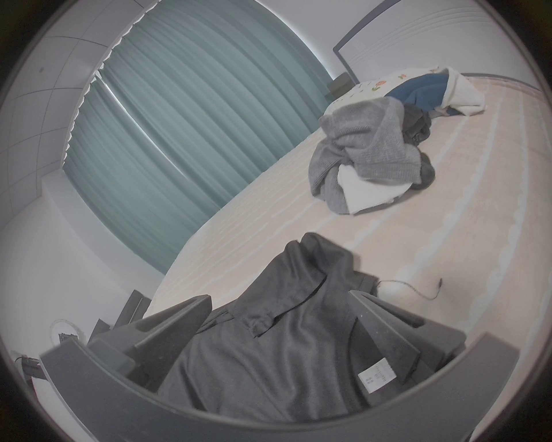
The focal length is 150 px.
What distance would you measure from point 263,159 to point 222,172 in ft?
1.389

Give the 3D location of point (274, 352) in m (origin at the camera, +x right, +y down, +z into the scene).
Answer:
(-0.001, 0.150, 0.135)

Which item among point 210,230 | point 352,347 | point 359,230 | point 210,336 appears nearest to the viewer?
point 352,347

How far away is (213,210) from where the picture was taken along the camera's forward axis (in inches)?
60.96

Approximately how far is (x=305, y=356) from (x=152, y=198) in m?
1.964

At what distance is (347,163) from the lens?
22.5 centimetres

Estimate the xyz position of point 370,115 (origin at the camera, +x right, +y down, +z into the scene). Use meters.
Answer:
(0.147, -0.164, 0.176)

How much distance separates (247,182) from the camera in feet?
4.715

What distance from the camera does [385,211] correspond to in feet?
0.576

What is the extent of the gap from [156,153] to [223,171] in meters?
0.754

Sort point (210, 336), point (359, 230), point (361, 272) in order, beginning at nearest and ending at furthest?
point (361, 272), point (359, 230), point (210, 336)

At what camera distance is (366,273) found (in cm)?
14.3

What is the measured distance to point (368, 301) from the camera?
68 millimetres

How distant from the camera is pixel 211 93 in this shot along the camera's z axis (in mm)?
995

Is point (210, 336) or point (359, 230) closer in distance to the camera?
point (359, 230)

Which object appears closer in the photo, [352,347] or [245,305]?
[352,347]

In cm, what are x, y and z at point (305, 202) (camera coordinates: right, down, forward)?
(6.9, -4.2, 34.0)

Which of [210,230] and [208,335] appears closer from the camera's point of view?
[208,335]

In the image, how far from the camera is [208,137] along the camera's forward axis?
3.892 feet

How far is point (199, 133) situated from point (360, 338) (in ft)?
5.242

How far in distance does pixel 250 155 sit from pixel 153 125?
105.1 cm

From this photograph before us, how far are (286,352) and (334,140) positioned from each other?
0.325 metres

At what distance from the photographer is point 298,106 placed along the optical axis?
1147 mm
